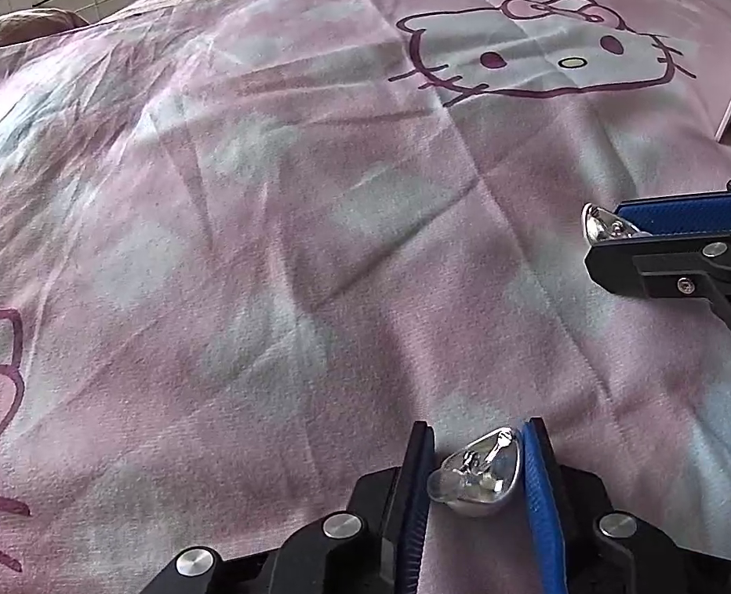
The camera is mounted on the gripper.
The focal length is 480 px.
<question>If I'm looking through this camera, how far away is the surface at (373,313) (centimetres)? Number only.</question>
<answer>14</answer>
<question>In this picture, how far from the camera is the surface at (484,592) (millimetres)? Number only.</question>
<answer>94</answer>
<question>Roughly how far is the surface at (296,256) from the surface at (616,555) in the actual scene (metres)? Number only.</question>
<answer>0.13</answer>
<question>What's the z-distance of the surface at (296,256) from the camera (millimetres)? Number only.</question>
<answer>160</answer>
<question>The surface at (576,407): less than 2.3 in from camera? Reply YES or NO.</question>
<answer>NO</answer>
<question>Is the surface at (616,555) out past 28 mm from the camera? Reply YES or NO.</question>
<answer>YES</answer>
